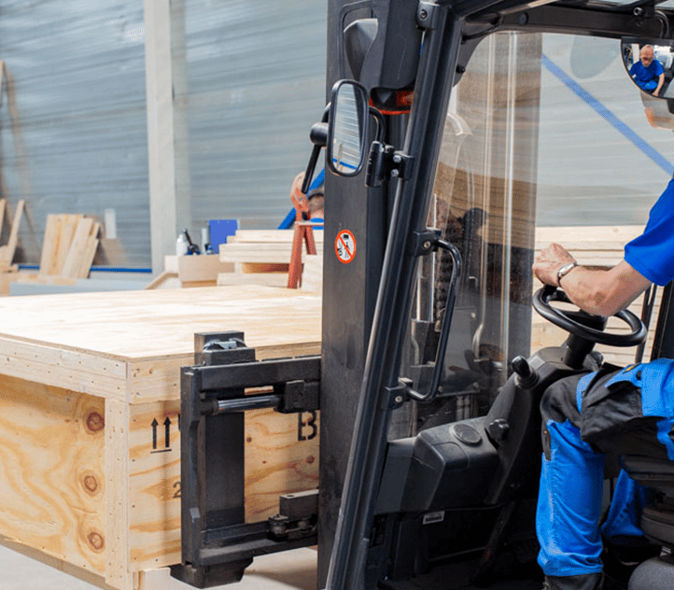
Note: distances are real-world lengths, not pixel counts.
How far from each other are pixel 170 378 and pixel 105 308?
136 centimetres

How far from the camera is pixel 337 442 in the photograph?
2966 mm

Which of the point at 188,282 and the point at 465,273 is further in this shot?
the point at 188,282

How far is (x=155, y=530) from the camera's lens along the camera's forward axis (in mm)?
2907

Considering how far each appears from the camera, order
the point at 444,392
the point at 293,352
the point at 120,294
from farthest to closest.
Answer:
the point at 120,294, the point at 293,352, the point at 444,392

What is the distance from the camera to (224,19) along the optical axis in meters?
11.4

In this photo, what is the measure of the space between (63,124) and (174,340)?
11671mm

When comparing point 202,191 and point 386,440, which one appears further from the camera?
point 202,191

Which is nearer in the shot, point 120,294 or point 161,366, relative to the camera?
point 161,366

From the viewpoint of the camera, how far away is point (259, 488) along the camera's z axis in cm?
310

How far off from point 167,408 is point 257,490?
1.30ft

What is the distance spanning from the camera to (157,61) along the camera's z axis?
12.1 m

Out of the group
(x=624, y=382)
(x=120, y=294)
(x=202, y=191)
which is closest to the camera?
(x=624, y=382)

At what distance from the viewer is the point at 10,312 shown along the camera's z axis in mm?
4013

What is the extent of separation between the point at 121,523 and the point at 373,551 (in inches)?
28.2

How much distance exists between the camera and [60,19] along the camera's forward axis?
46.6 feet

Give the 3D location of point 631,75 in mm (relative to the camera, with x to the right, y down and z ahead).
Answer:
(738, -550, 2666)

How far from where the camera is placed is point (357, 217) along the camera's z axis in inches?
109

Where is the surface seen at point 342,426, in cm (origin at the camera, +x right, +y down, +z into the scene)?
(1, 37, 295)

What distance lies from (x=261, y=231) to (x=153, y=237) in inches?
164

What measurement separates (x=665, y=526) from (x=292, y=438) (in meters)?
1.33

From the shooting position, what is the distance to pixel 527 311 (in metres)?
2.67

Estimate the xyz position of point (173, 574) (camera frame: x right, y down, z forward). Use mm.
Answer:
(-464, 791, 2985)
